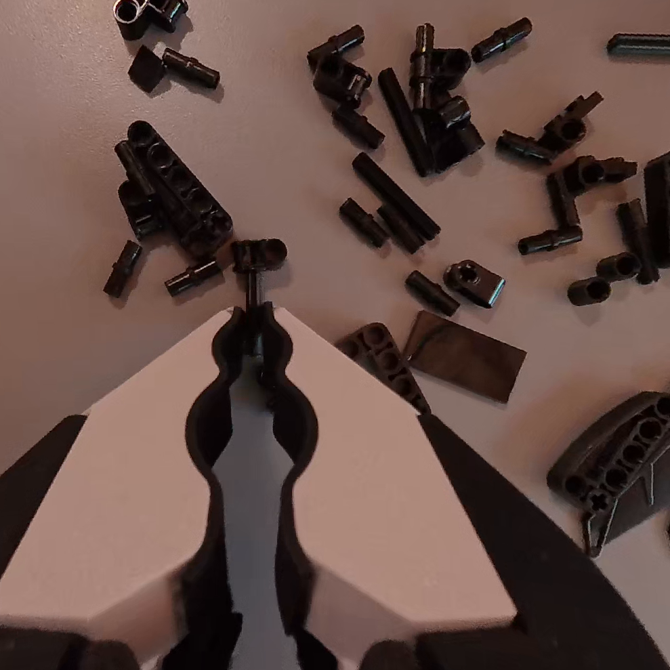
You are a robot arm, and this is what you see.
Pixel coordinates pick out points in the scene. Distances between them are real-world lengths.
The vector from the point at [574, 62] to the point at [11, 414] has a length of 19.0 cm.
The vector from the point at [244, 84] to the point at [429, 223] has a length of 6.6 cm.
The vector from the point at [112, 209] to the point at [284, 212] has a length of 4.9 cm.
